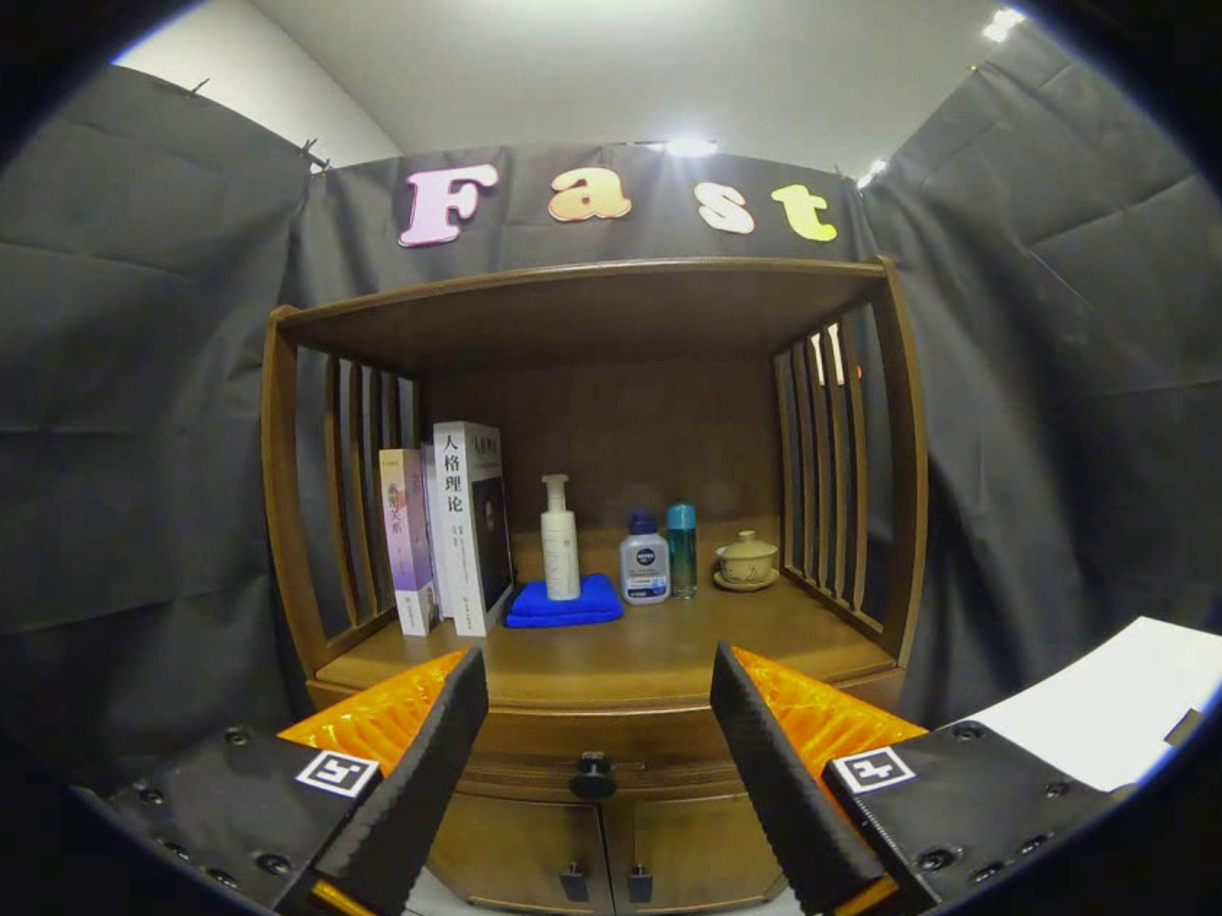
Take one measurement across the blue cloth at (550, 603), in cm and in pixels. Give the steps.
Actual span ≈ 12.9 cm
Endpoints: (507, 609), (617, 595)
Span in pixels = √((617 − 507)² + (609 − 595)²) = 111 px
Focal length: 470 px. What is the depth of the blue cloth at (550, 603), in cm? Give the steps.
Depth = focal length × actual span ÷ span in pixels = 470 × 12.9 ÷ 111 = 54.6 cm
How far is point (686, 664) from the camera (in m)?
0.392
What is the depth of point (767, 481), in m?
0.663
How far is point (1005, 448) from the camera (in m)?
0.780
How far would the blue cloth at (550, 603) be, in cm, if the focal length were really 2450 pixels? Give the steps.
Depth = focal length × actual span ÷ span in pixels = 2450 × 12.9 ÷ 111 = 284.7 cm
